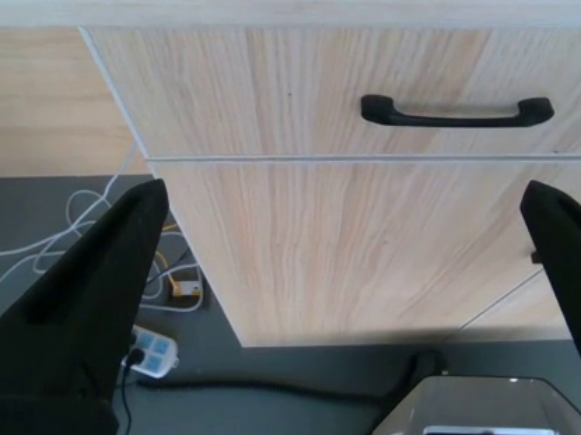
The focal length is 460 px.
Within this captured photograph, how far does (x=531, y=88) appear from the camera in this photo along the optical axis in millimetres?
294

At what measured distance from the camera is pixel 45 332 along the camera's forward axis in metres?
0.080

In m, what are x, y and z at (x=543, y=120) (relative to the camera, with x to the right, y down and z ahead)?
(0.170, -0.065, 0.304)

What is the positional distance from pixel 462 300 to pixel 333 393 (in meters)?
0.398

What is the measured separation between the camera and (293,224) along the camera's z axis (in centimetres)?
46.3

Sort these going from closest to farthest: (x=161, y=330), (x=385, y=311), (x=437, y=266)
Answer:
(x=437, y=266), (x=385, y=311), (x=161, y=330)

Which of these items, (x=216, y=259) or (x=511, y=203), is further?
(x=216, y=259)

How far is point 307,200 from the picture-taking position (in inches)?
16.61

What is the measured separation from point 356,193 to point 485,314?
1.678 feet

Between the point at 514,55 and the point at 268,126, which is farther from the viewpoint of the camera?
the point at 268,126

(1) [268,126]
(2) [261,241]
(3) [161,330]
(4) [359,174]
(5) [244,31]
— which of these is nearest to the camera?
(5) [244,31]

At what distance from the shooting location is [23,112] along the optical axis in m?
0.968

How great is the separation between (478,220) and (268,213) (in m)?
0.212

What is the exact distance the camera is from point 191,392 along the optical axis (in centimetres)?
97.8

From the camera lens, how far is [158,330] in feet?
3.352

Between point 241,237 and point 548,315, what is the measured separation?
0.639 metres

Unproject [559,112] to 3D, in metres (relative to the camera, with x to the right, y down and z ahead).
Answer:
(0.187, -0.073, 0.314)

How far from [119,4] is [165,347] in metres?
0.863

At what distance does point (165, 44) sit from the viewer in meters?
0.255

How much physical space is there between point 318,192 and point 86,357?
13.05 inches

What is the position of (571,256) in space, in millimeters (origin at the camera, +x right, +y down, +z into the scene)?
(64, 9, 103)

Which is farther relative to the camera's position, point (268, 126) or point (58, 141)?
point (58, 141)

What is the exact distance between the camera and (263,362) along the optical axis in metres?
0.999
